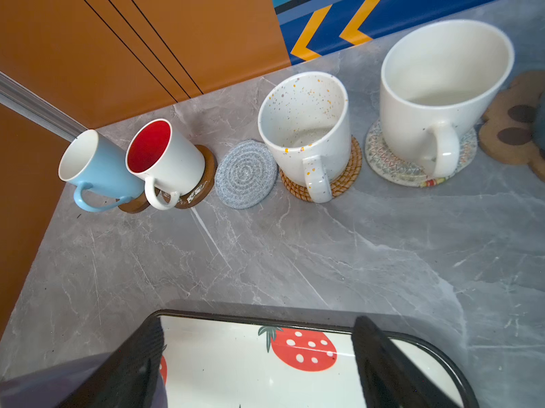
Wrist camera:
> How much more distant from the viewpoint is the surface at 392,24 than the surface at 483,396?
16.9cm
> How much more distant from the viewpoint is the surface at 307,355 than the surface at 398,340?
3.2cm
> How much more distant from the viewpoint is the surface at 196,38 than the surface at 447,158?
21.6cm
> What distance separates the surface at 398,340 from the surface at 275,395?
13.0cm
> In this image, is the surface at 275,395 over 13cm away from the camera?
Yes
